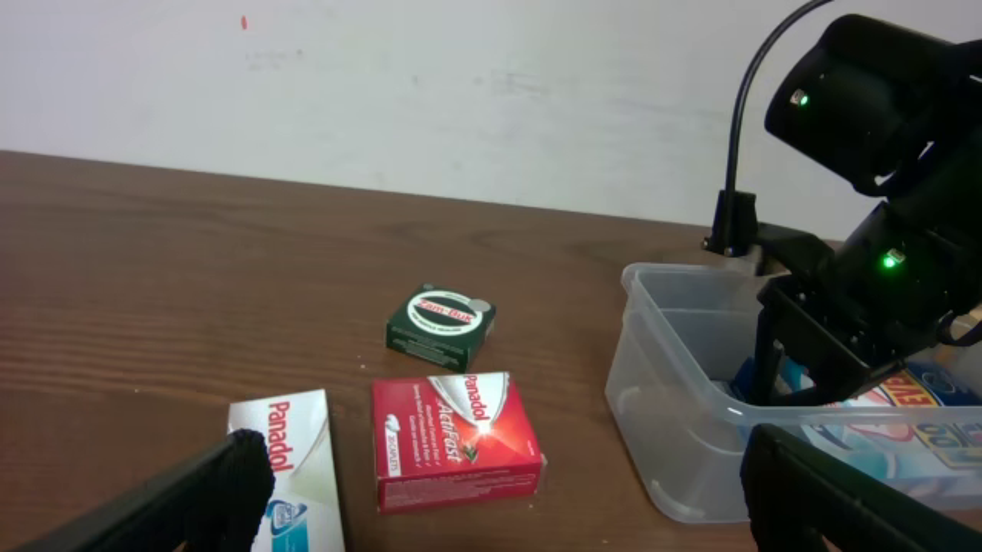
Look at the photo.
1. How far ahead of the fingertips is the red box at (458, 454), measured along the gripper's pointing direction? Measure in millimetres. Leave out the unit.
123
2. How far ahead of the fingertips is the green box at (441, 324), measured along the gripper's pointing direction? Measure in millimetres. Leave out the unit.
238
3. How far ahead of the fingertips is the white box at (301, 520), measured along the gripper's pointing direction? Measure in millimetres. Leave out the unit.
80
4. Should the gripper go up or down in the onboard camera view so it's aimed squarely at the red box at (458, 454)?
down
5. Looking down from my wrist, is the white box at (301, 520) off to my left? Yes or no?
yes
